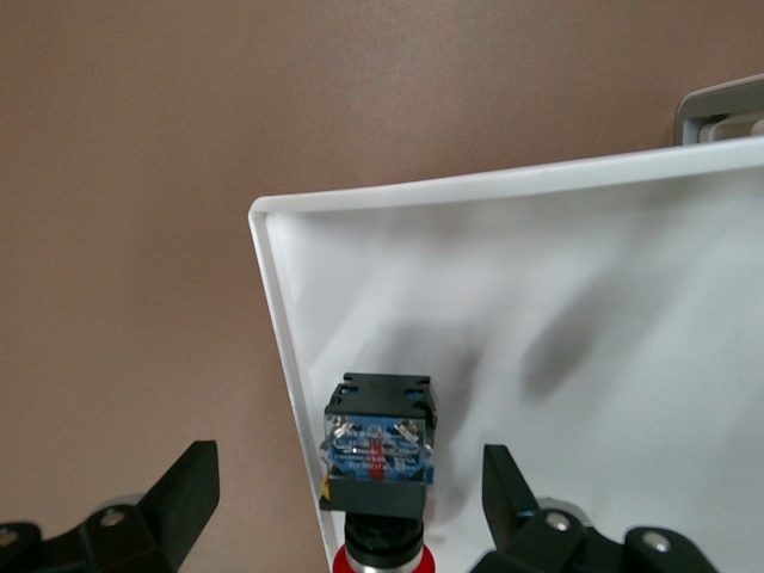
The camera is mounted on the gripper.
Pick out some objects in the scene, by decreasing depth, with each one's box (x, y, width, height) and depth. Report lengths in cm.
1. gray plastic object: [674, 74, 90, 72]; 23.2 cm
2. white plastic tray: [249, 140, 515, 433]; 18.5 cm

